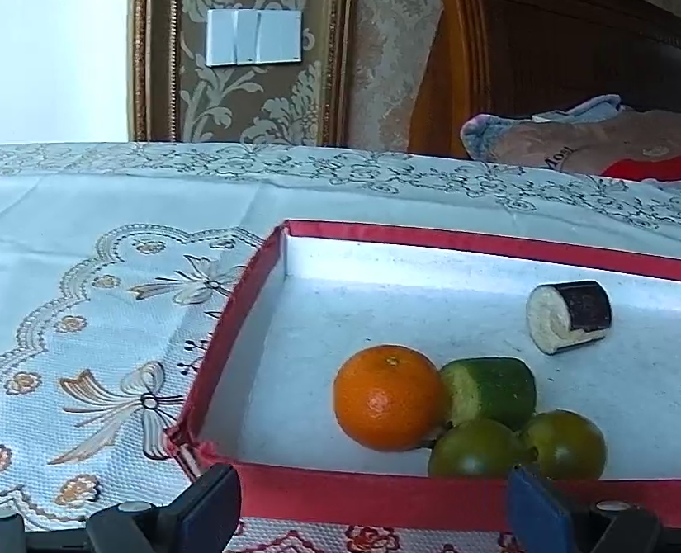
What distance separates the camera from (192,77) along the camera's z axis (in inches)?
35.39

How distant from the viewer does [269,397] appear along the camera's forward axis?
0.26m

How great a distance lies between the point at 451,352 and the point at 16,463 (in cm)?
20.6

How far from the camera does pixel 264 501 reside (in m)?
0.19

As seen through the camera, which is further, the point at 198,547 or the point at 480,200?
the point at 480,200

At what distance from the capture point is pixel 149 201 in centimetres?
47.6

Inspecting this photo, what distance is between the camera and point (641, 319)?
1.118 feet

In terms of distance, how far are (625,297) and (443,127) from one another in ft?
3.12

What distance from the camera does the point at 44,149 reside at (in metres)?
0.62

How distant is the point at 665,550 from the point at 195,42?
3.065ft

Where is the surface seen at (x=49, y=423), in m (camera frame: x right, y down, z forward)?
(-0.123, 0.059, 0.235)

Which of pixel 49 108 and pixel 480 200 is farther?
pixel 49 108

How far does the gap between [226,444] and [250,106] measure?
84.8cm

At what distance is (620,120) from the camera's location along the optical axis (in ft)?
4.68

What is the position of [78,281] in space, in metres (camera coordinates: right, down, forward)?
(-0.157, 0.001, 0.349)

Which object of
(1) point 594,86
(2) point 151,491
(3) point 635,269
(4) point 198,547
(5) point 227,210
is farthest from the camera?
(1) point 594,86

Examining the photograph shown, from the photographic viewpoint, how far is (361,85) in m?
1.20

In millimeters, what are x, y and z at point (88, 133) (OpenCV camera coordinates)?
(-373, -216, 850)

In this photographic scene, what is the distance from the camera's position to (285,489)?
0.608 ft

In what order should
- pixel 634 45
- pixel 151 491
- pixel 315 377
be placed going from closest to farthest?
pixel 151 491 → pixel 315 377 → pixel 634 45

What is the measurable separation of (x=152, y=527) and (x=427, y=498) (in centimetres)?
11.2

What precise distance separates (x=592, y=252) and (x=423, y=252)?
4.09 inches

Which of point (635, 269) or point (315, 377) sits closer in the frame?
point (315, 377)
